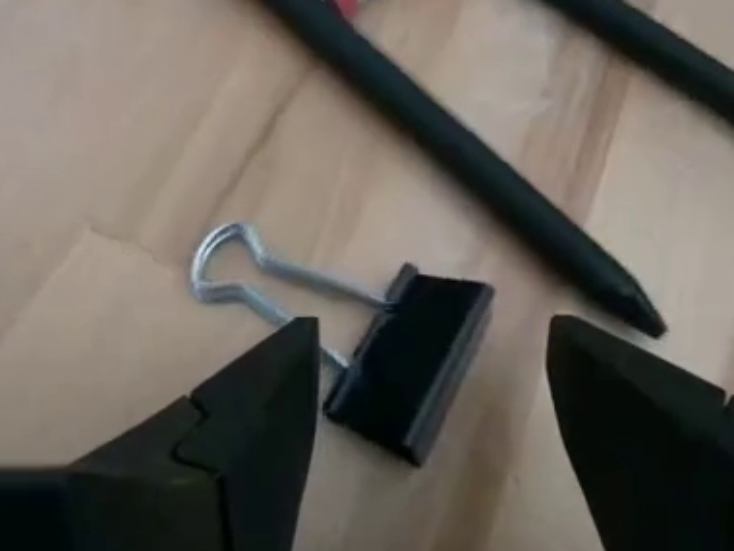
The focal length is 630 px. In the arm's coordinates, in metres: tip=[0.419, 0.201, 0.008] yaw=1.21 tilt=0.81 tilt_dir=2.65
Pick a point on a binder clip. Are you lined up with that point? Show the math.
Binder clip: pixel (400, 376)
Going straight down, the gripper lands at: (424, 349)
Offset right in the picture ≈ -0.005 m
Offset up in the picture ≈ -0.005 m
Picture right, in the arm's axes = (cos(yaw), sin(yaw)) = (cos(1.21), sin(1.21)) = (0.353, 0.936)
Picture up, in the arm's axes = (-sin(yaw), cos(yaw)) = (-0.936, 0.353)
Move = offset right × picture right + offset up × picture up = -0.005 × (0.353, 0.936) + (-0.005) × (-0.936, 0.353) = (0.003, -0.006) m
New position = tip + move = (0.419, 0.201) + (0.003, -0.006) = (0.422, 0.195) m
Distance to move = √(0.003² + (-0.006)²) = 0.007 m
Lined up (within 0.02 m)? 0.007 < 0.02, so yes
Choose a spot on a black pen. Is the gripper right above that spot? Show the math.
Black pen: pixel (572, 254)
Going straight down, the gripper lands at: (424, 349)
Offset right in the picture ≈ 0.031 m
Offset up in the picture ≈ 0.021 m
Picture right, in the arm's axes = (cos(yaw), sin(yaw)) = (cos(1.21), sin(1.21)) = (0.353, 0.936)
Picture up, in the arm's axes = (-sin(yaw), cos(yaw)) = (-0.936, 0.353)
Move = offset right × picture right + offset up × picture up = 0.031 × (0.353, 0.936) + 0.021 × (-0.936, 0.353) = (-0.009, 0.036) m
New position = tip + move = (0.419, 0.201) + (-0.009, 0.036) = (0.410, 0.237) m
Distance to move = √((-0.009)² + 0.036²) = 0.037 m
Lined up (within 0.02 m)? 0.037 ≥ 0.02, so no
